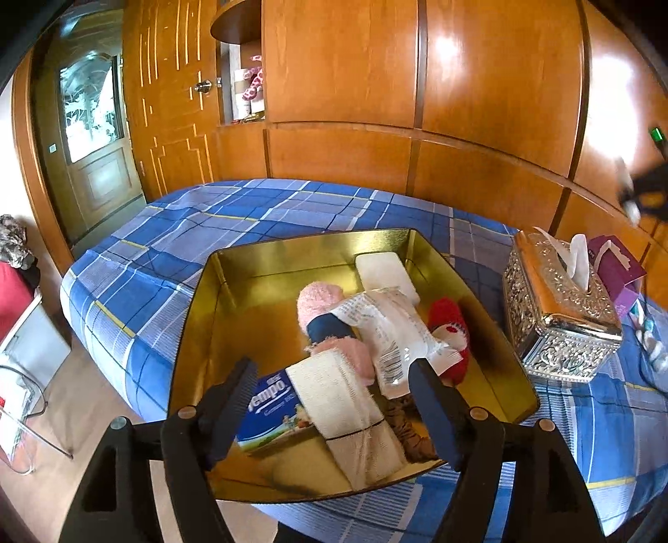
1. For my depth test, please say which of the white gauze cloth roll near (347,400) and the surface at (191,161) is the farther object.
That would be the surface at (191,161).
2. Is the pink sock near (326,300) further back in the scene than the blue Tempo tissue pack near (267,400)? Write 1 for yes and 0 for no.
1
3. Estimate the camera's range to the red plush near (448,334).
21.7 cm from the camera.
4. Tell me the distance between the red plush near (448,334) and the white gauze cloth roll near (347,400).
It's about 11.8 cm.
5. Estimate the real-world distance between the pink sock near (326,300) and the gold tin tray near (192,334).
My estimate is 13.5 cm.
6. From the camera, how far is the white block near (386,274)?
Close to 31.2 cm.
